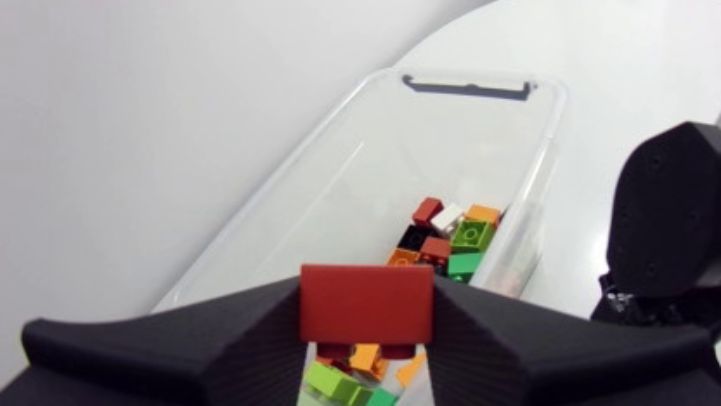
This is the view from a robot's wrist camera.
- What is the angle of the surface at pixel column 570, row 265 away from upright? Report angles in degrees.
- 90 degrees
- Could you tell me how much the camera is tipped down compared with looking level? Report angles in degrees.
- 42 degrees
